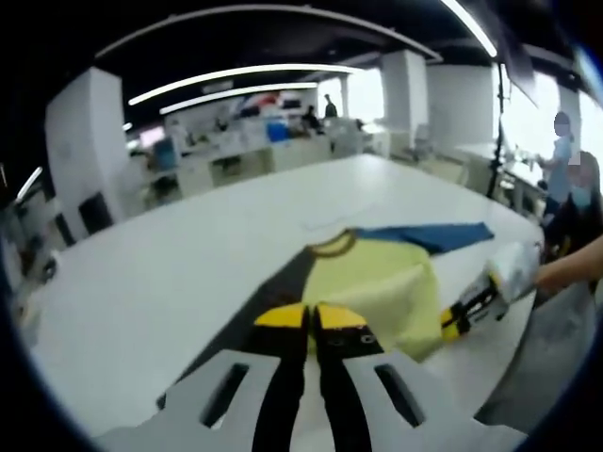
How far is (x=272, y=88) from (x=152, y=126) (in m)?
4.244

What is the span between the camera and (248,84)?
5.042m

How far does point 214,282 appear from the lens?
39.2 cm

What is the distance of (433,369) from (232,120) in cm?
695.2

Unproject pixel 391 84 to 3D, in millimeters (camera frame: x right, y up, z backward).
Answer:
(1871, 3092, -3495)

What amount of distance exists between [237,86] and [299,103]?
2219 mm

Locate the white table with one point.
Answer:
(141,292)

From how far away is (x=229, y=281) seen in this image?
0.397m

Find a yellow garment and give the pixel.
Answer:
(377, 282)

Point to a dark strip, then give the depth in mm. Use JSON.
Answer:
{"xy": [273, 294], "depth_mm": 358}

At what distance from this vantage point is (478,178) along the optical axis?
1610 millimetres

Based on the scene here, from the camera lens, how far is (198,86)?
4.155 meters

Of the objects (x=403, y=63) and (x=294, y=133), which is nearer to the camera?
(x=294, y=133)

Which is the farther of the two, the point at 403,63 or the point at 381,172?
the point at 403,63

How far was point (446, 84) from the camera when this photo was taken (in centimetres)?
310.0

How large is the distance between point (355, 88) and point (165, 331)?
6.385m

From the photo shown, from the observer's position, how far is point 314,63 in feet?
13.532

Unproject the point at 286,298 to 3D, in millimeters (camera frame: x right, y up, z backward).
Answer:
(-41, -142, -349)

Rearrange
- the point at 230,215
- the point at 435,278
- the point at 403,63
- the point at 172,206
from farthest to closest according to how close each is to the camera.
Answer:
1. the point at 403,63
2. the point at 172,206
3. the point at 230,215
4. the point at 435,278

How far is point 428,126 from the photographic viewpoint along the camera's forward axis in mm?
3204

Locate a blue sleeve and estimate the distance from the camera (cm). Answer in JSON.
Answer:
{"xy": [429, 235], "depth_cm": 46.3}

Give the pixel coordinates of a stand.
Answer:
(500, 122)

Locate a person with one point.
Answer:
[563,141]
